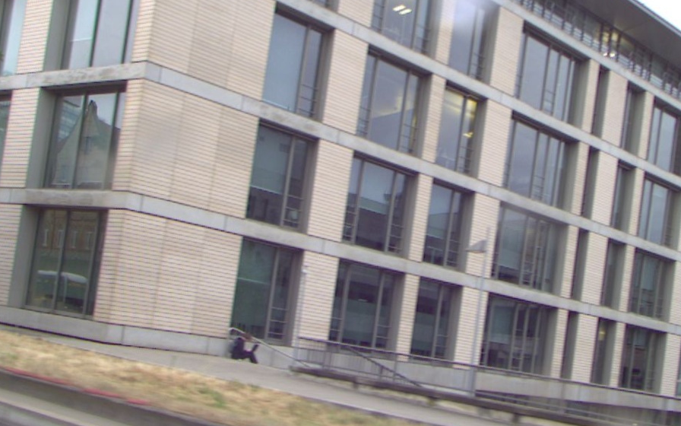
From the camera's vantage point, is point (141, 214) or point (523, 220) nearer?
point (141, 214)

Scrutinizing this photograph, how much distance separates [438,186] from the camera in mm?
29299

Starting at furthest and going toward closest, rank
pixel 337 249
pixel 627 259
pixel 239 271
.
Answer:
pixel 627 259 → pixel 337 249 → pixel 239 271

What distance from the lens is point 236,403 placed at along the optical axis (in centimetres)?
1116

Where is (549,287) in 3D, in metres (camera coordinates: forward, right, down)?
(33.67, 9.54, 3.28)

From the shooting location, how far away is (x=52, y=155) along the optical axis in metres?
25.3

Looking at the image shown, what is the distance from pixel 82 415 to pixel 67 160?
1872 centimetres

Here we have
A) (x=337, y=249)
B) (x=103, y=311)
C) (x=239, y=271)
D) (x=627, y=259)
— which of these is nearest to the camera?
(x=103, y=311)

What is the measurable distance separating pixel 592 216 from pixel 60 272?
22841mm

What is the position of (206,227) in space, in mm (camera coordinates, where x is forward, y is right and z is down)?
(23290, -4067, 449)

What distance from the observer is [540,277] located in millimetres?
32988

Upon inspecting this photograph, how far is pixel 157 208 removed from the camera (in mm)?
22461

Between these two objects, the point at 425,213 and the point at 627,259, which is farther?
the point at 627,259

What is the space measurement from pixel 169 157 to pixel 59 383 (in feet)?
48.1

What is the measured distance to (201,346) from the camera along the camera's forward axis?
75.2 ft

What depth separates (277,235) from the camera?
2469cm

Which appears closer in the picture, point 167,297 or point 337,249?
point 167,297

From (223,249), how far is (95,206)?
12.7ft

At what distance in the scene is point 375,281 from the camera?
2928 centimetres

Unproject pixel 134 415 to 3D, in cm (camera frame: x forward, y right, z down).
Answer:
(731, -202, 192)

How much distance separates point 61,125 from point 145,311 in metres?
7.21

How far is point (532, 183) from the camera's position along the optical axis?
107 feet

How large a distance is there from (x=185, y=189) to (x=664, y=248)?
85.7ft
